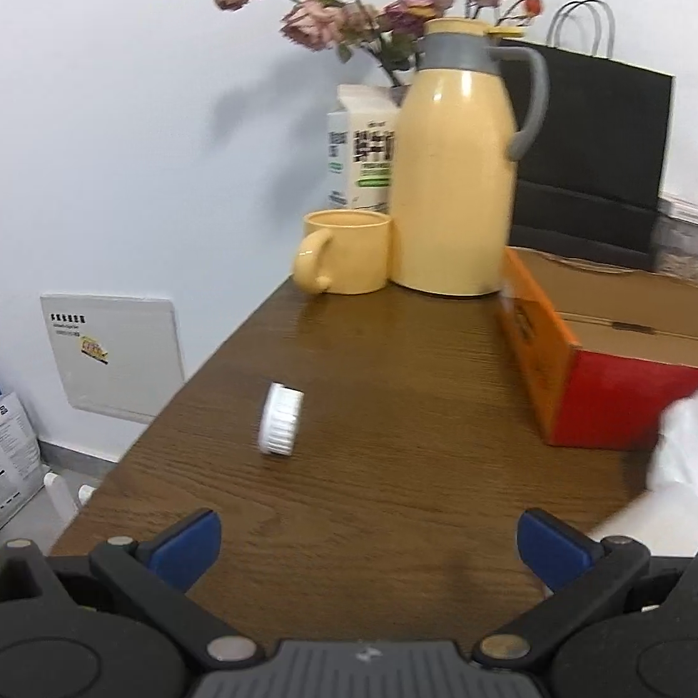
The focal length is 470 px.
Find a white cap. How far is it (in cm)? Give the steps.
Pixel: (277, 432)
Edges: (272, 453), (286, 388)
Size in pixels = sqrt((286 - 272)^2 + (453 - 388)^2) = 66 px
Real size ≈ 3.7 cm
Distance = focal length * real size / size in pixels = 470 * 3.7 / 66 = 26.3 cm
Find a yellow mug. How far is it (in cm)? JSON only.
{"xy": [343, 254], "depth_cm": 47.0}
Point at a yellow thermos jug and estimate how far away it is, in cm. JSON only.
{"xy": [458, 144], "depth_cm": 41.5}
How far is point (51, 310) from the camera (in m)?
0.947
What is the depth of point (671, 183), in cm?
58.4
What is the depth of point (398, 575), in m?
0.206
